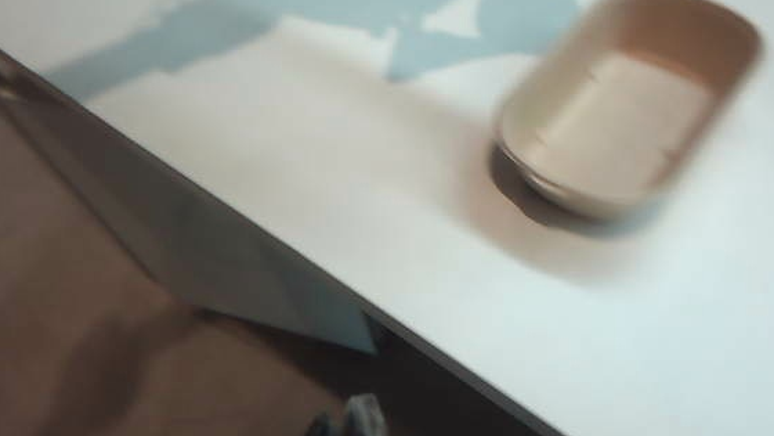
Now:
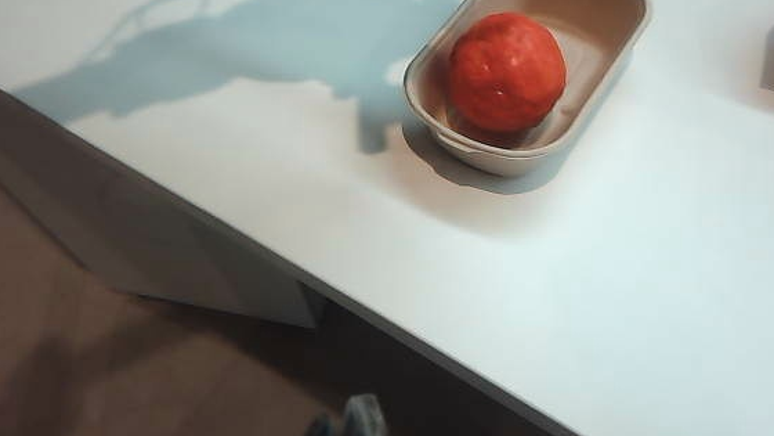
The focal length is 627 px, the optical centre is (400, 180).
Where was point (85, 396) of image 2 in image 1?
[146, 404]
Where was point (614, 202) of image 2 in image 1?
[719, 258]
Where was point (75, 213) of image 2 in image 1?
[152, 224]
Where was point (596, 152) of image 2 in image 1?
[699, 202]
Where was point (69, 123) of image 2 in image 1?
[156, 140]
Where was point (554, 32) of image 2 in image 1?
[656, 69]
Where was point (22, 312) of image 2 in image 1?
[95, 315]
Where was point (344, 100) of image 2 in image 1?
[428, 130]
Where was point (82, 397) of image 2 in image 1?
[144, 405]
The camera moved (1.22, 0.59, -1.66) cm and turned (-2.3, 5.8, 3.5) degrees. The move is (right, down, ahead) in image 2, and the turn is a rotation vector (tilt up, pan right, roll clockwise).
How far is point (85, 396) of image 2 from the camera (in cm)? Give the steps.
In image 1: (146, 404)
Lens distortion: small
Without the rotation = (146, 404) rotated by (2.3, -5.8, -3.5) degrees = (87, 403)
Parallax in y = 403 - 396 = 7 px, too small to triangulate
Depth ≈ 107.3 cm
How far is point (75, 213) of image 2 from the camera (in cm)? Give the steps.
In image 1: (152, 224)
Lens distortion: small
Without the rotation = (152, 224) rotated by (2.3, -5.8, -3.5) degrees = (79, 218)
Parallax in y = 218 - 213 = 5 px, too small to triangulate
Depth ≈ 88.2 cm
